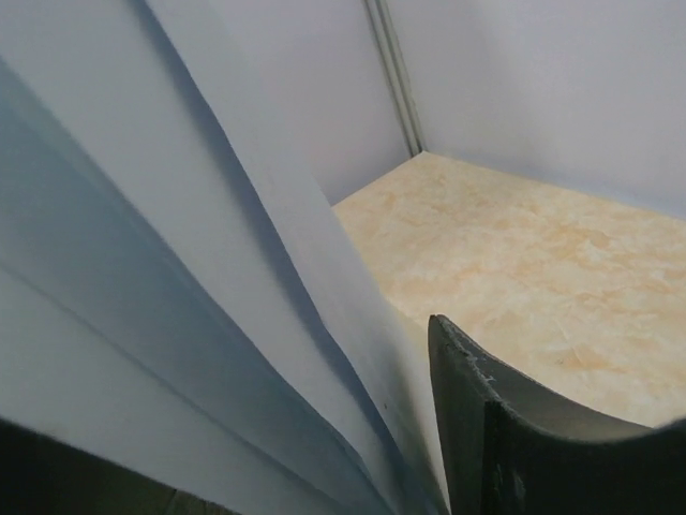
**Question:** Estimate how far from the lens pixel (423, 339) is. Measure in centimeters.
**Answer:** approximately 53.6 centimeters

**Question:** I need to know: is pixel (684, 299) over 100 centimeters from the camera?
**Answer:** no

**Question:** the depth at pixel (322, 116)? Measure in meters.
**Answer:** approximately 0.877 meters

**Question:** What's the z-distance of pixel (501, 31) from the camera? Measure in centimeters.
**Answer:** approximately 64.7 centimeters

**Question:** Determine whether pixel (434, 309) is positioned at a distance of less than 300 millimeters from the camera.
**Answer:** no

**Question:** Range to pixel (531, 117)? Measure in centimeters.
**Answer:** approximately 68.3 centimeters

